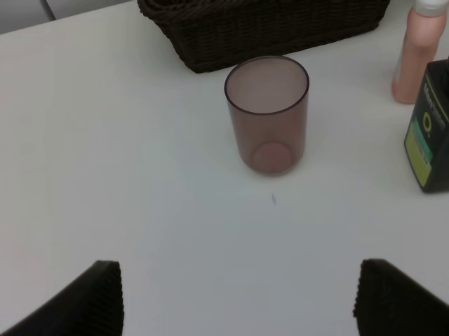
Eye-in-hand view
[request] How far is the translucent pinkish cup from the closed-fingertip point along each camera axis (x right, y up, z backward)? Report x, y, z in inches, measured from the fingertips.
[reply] (1.1, 4.1, -9.8)
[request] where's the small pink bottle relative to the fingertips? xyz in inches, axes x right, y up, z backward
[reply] (6.4, 6.2, -9.1)
